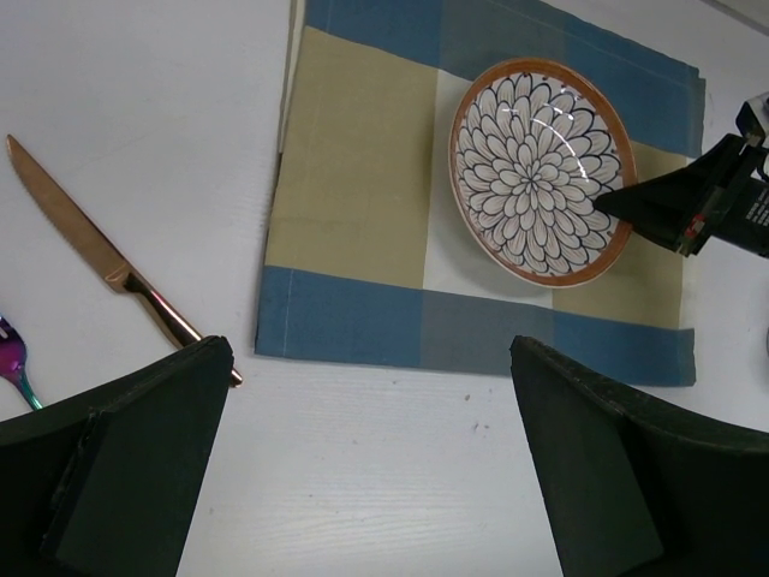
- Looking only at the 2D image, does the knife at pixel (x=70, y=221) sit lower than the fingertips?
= no
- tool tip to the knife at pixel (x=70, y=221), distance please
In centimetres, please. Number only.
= 26.1
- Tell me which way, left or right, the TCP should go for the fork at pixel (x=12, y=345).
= left
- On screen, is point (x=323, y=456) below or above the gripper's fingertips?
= below
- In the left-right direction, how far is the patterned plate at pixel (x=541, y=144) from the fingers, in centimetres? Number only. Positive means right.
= 15.3
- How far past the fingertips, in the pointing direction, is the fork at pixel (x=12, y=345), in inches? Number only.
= 3.0
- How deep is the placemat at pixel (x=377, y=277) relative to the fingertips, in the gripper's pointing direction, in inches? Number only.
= 6.6
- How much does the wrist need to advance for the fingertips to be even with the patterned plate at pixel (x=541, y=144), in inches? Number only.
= 12.2
